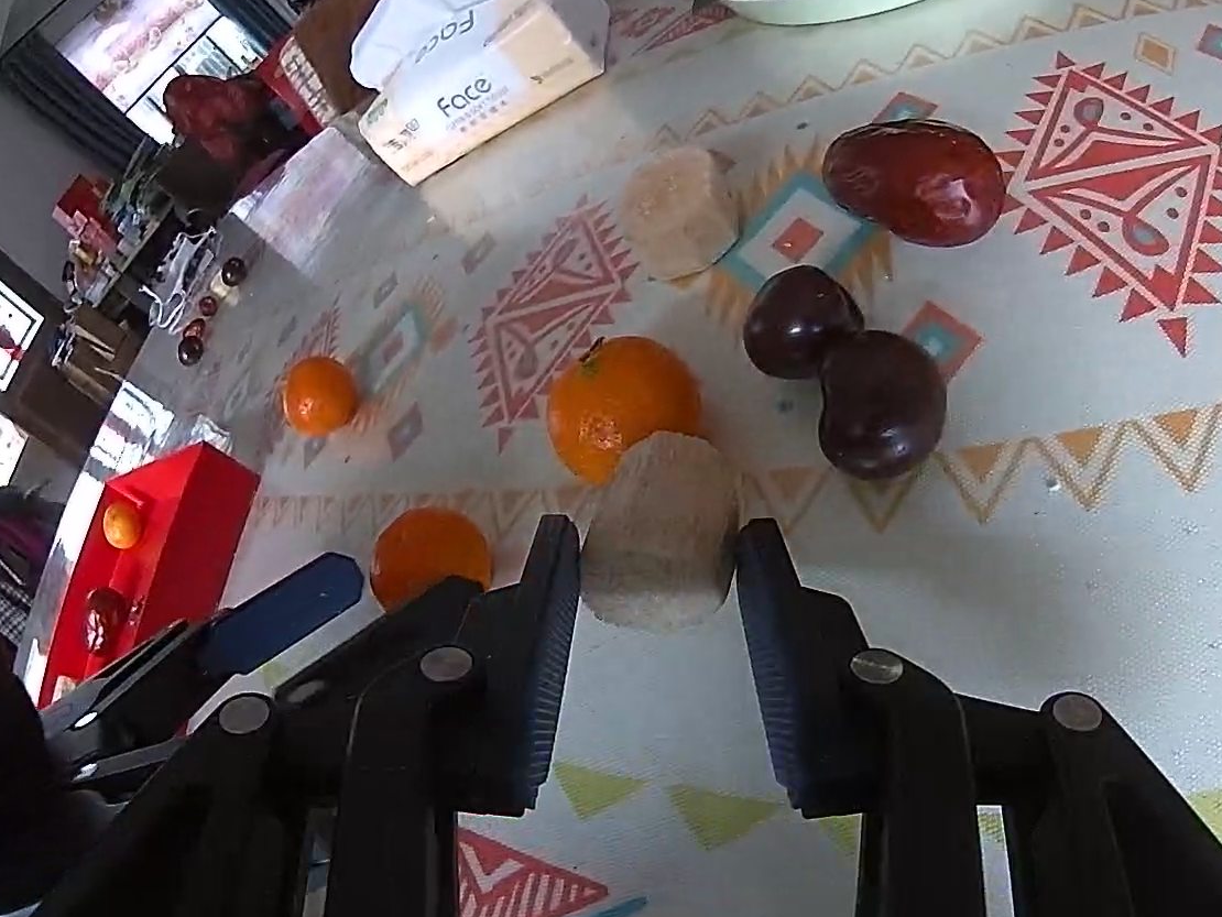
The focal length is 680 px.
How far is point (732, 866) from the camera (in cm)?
10.1
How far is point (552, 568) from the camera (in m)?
0.10
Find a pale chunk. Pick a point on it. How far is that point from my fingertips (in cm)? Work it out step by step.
Where the fingertips would meet: at (654, 547), depth ≈ 12.9 cm
Pale chunk: at (657, 556), depth ≈ 11.2 cm
Ahead = object depth - fingertip depth = 11.2 - 12.9 = -1.7 cm
Right of the fingertips ≈ 0.0 cm
Down from the fingertips ≈ -0.3 cm
Distance = sqrt(ahead^2 + right^2 + down^2) = sqrt((-1.7)^2 + 0.0^2 + (-0.3)^2) = 1.7 cm
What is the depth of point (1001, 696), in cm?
9.5
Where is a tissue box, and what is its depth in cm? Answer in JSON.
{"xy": [528, 44], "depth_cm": 30.8}
